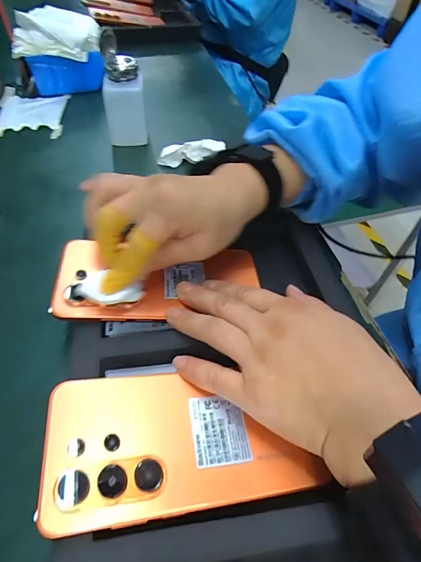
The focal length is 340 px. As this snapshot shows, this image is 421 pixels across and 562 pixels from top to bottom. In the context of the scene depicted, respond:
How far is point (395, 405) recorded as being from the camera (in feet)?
0.589

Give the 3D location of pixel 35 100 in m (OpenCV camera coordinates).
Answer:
(-0.283, -0.293, 0.516)

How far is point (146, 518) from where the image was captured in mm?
191

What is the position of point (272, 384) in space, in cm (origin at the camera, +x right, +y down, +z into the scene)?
(3.5, 5.8, 20.4)

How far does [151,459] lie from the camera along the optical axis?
206mm

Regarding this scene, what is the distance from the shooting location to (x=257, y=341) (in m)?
0.218

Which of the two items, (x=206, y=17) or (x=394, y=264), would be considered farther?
(x=394, y=264)

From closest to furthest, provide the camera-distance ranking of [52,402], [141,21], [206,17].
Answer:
1. [52,402]
2. [141,21]
3. [206,17]

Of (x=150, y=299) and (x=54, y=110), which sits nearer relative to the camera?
(x=150, y=299)

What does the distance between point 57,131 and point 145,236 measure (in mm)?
345

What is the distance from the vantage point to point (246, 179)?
28.2 centimetres

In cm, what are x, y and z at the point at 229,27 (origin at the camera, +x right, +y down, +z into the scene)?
(5.2, -67.7, 85.8)

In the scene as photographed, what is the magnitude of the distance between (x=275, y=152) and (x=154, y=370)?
20.5 centimetres

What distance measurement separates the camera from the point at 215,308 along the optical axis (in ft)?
0.820

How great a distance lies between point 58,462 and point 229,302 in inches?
5.51

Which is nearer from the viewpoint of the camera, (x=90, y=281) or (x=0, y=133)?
(x=90, y=281)

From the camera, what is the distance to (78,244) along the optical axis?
0.950ft

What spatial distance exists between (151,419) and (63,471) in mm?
54

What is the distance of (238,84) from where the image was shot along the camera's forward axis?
99.6 centimetres

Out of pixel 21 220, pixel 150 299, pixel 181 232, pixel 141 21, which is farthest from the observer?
pixel 141 21

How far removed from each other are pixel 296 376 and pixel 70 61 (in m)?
0.552

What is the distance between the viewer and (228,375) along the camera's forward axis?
22.2cm

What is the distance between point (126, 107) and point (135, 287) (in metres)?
0.277
